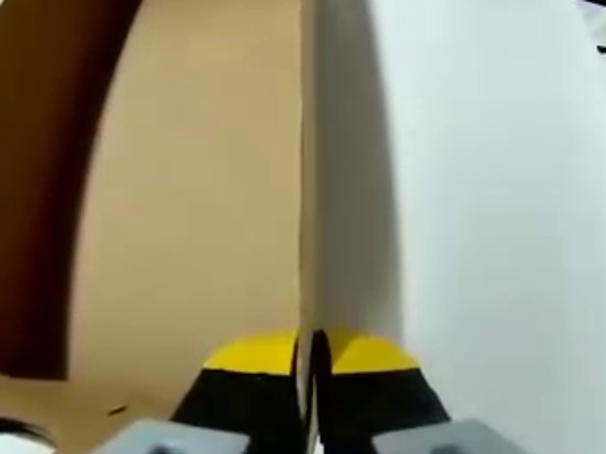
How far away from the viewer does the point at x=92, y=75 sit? About 8.0 inches
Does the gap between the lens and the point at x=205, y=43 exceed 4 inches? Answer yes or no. Yes
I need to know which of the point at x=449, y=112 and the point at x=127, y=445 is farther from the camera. The point at x=449, y=112
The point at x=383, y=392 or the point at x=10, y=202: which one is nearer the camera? The point at x=383, y=392
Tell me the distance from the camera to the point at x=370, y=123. About 7.1 inches
